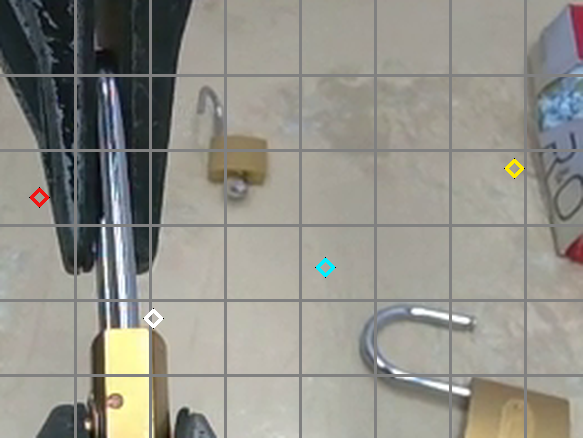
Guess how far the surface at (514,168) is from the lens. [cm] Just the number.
59.9
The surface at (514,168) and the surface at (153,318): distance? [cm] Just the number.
25.6
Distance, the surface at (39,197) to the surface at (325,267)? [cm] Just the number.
18.6
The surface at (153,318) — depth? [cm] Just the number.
50.2
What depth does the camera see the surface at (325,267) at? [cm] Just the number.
53.6
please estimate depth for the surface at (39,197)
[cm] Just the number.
55.3
